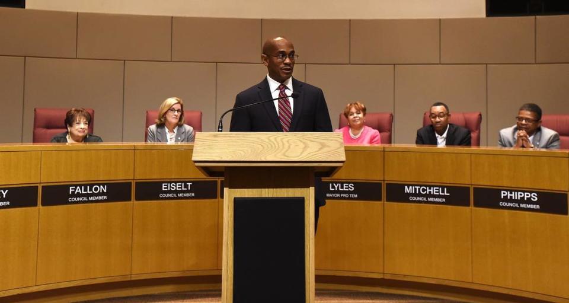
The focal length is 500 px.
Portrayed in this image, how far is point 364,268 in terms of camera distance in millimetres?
3324

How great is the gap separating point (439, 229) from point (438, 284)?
1.30 feet

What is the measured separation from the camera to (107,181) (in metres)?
3.13

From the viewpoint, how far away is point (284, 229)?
2053 mm

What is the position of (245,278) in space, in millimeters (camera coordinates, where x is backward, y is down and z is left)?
(-2061, 521, 159)

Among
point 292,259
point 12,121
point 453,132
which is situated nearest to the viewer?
point 292,259

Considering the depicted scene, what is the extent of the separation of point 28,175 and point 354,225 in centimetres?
202

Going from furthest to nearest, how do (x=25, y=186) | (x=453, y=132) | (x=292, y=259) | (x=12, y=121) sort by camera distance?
(x=12, y=121) > (x=453, y=132) > (x=25, y=186) > (x=292, y=259)

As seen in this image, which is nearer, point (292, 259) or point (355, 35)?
point (292, 259)

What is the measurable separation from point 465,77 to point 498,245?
11.2ft

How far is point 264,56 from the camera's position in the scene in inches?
102

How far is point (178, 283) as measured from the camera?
136 inches

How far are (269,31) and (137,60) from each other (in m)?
1.60

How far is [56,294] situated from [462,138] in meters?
3.28

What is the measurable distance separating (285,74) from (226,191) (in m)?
0.76

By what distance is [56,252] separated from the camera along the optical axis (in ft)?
9.71

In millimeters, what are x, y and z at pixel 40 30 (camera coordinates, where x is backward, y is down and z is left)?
(-5758, -1381, 2785)

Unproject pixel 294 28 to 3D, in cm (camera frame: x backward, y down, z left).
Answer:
(-602, -147, -12)

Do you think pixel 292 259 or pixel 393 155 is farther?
pixel 393 155

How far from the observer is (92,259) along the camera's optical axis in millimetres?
3074

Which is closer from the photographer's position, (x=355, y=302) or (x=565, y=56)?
(x=355, y=302)

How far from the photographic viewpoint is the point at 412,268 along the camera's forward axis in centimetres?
321

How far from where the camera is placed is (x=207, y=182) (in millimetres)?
3354
